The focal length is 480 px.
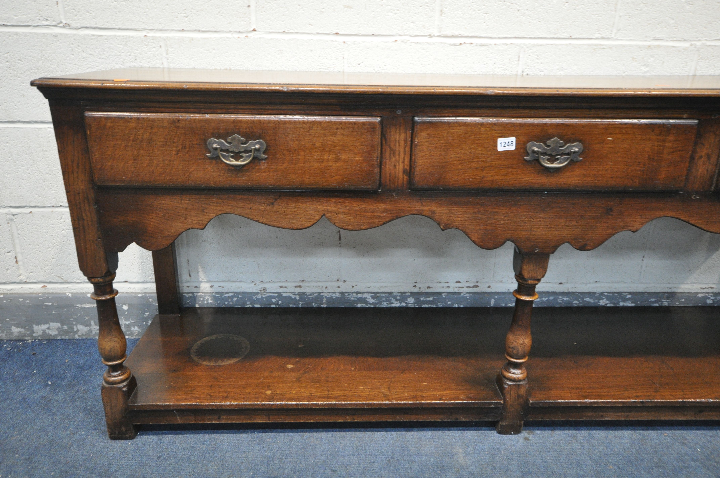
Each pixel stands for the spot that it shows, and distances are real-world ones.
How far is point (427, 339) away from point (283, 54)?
1000 millimetres

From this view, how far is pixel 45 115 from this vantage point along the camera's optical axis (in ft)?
4.92

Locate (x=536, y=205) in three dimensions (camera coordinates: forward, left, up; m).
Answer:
(1.05, -0.39, 0.07)

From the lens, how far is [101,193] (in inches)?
40.2

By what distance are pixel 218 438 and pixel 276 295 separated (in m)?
0.59

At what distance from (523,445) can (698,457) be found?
43cm

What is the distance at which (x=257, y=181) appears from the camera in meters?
1.01

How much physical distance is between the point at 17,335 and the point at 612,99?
6.53ft

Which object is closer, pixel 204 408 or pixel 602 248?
pixel 204 408

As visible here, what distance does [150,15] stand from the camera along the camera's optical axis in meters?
1.44

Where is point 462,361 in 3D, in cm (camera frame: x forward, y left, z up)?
(138, -30, -35)

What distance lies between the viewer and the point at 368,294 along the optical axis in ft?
5.70

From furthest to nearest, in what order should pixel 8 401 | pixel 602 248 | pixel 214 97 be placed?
pixel 602 248 → pixel 8 401 → pixel 214 97

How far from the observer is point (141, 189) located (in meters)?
1.02

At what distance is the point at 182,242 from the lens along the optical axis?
1646 millimetres

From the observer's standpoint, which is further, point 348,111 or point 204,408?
point 204,408

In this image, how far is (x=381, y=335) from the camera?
1.52 metres

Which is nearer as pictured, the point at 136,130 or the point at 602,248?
the point at 136,130

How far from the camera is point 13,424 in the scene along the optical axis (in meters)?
1.27

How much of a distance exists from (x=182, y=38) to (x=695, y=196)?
4.75 ft

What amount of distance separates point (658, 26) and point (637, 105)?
0.74 m

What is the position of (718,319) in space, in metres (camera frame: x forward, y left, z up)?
(1.66, -1.25, -0.28)

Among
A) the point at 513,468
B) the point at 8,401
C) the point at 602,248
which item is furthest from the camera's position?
the point at 602,248
